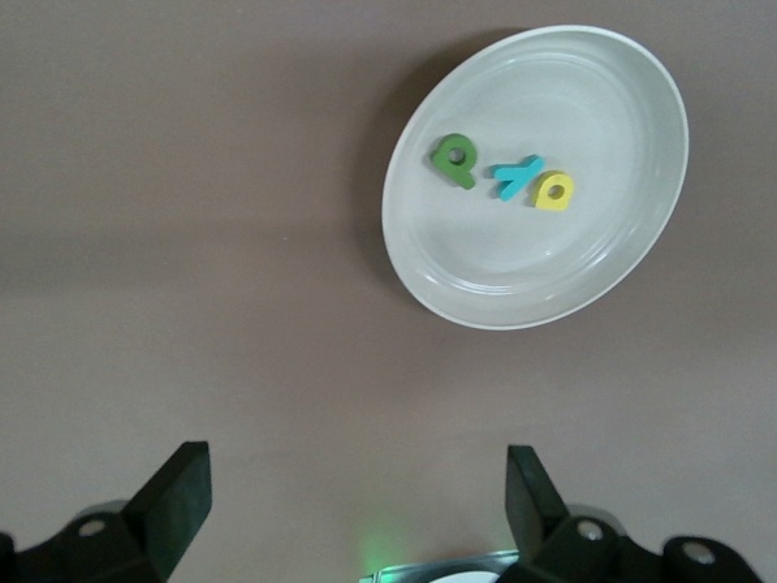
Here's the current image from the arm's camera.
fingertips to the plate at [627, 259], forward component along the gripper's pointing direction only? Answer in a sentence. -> The remaining forward travel before the fingers are even with the plate at [627, 259] is 194 mm.
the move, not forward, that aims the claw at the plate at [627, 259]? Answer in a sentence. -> To line the gripper up with the plate at [627, 259], it should move 176 mm right and 47 mm up.
